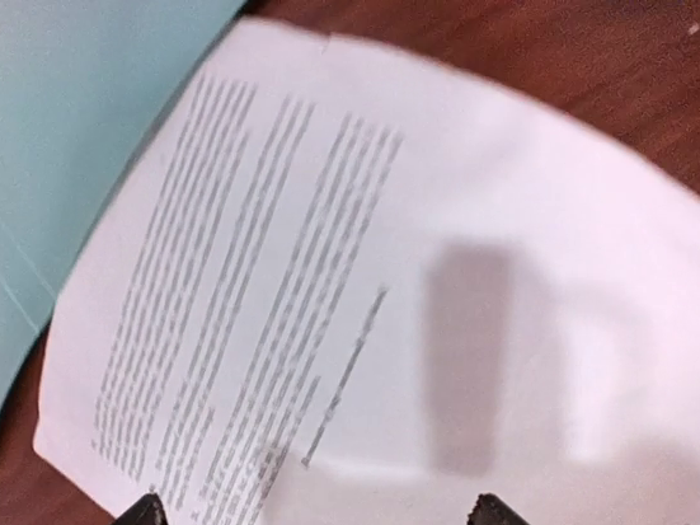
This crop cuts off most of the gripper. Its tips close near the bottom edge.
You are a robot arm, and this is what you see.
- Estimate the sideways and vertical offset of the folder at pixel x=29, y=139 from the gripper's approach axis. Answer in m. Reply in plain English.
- In the end effector's frame, pointing the fingers straight at the folder at pixel x=29, y=139 calls for a shift of 0.129 m left and 0.086 m up.
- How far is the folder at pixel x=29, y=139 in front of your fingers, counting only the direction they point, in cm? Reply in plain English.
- Projected onto the approach axis, the distance from the fingertips to the folder at pixel x=29, y=139 comes to 10.7 cm.
